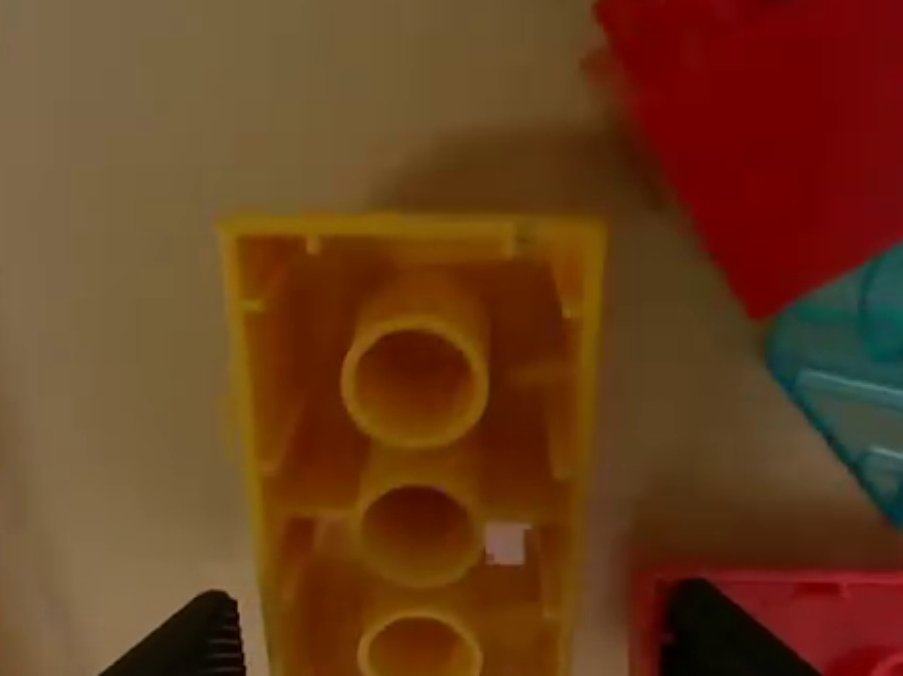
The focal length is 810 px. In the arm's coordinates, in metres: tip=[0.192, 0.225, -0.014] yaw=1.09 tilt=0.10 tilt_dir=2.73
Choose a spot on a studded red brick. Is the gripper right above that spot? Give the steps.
Studded red brick: at (868, 63)
Going straight down, the gripper lands at: (455, 631)
Offset right in the image ≈ 0.032 m
Offset up in the image ≈ 0.064 m
Image right, in the arm's axes = (cos(yaw), sin(yaw)) = (cos(1.09), sin(1.09)) = (0.462, 0.887)
Image up, in the arm's axes = (-sin(yaw), cos(yaw)) = (-0.887, 0.462)
Move = offset right · image right + offset up · image up = 0.032 · (0.462, 0.887) + 0.064 · (-0.887, 0.462) = (-0.042, 0.058) m
New position = tip + move = (0.192, 0.225) + (-0.042, 0.058) = (0.150, 0.283) m
Distance to move = √((-0.042)² + 0.058²) = 0.072 m
Lined up (within 0.02 m)? 0.072 ≥ 0.02, so no
